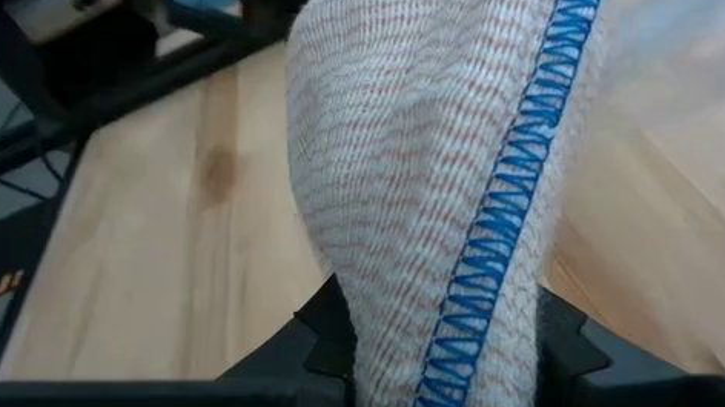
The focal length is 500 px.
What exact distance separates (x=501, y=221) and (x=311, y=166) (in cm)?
3.8

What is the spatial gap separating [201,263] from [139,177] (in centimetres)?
17.6

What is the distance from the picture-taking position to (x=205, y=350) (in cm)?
32.2

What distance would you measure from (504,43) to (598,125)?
27.7cm

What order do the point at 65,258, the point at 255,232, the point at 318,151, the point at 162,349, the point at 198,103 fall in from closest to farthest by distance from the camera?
1. the point at 318,151
2. the point at 162,349
3. the point at 255,232
4. the point at 65,258
5. the point at 198,103

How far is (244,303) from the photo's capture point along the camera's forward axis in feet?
1.103

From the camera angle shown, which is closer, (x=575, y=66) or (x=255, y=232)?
(x=575, y=66)

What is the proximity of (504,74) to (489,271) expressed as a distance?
0.027m

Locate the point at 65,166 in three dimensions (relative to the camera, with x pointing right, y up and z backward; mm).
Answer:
(-341, 43, -591)

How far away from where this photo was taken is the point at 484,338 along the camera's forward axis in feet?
0.209

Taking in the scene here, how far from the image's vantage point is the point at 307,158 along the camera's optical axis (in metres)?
0.091

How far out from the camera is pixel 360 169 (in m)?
0.081

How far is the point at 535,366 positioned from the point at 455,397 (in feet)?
0.043

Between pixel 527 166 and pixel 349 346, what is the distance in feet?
0.113

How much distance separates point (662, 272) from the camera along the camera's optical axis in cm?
23.6

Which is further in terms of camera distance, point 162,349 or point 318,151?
point 162,349

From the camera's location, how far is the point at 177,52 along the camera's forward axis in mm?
626

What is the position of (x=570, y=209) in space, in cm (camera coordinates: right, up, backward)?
(12.0, -0.3, -28.0)

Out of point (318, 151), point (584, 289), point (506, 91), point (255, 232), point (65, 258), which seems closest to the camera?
point (506, 91)

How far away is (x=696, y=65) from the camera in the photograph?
309 millimetres

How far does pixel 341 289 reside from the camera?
0.284 feet

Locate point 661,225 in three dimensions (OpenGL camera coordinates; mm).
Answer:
(157, -11, -251)
